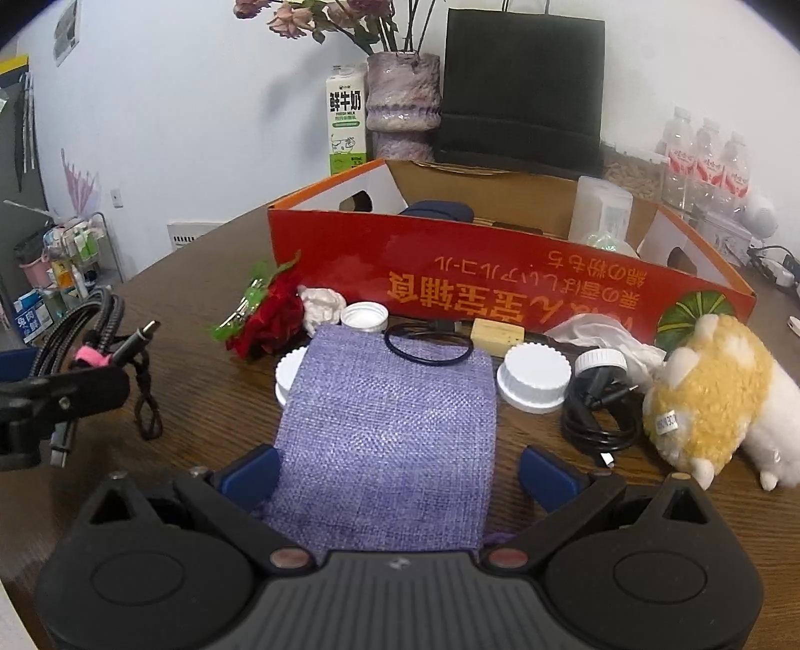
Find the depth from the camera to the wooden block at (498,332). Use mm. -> 219mm
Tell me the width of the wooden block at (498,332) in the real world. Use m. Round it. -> 0.03m
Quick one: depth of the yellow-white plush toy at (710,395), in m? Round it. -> 0.12m
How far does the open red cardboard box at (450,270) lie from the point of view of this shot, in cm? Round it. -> 22cm
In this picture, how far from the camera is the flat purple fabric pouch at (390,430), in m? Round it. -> 0.17m
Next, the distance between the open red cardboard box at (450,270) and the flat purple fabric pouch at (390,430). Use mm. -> 104mm
